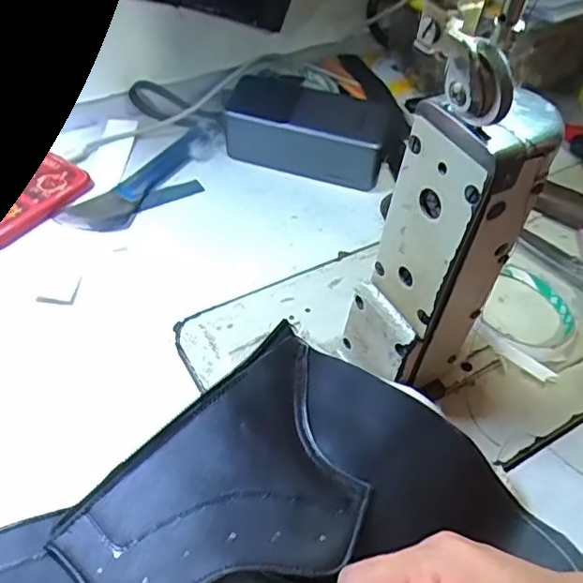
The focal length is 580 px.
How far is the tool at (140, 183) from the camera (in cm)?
45.3
